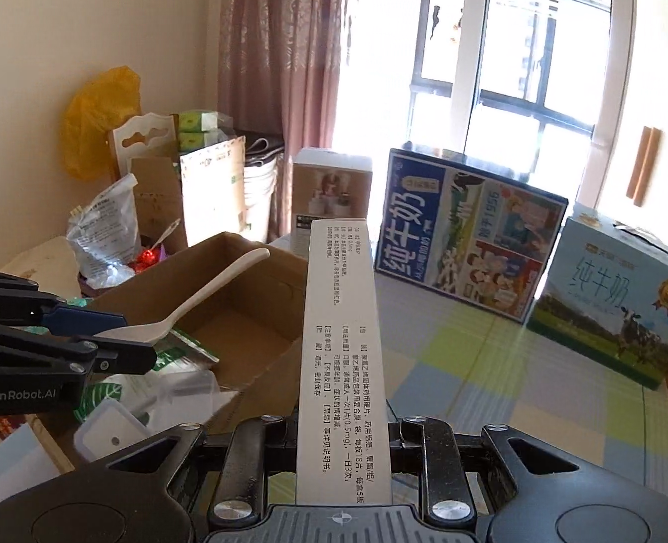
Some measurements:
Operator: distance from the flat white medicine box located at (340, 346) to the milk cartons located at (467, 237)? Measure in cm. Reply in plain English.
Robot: Roughly 49.6 cm.
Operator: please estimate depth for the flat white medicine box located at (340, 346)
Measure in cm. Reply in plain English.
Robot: Roughly 10.3 cm from the viewpoint.
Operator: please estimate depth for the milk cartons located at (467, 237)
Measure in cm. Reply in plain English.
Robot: 54.9 cm or so.
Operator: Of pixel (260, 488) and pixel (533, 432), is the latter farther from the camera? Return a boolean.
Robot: true
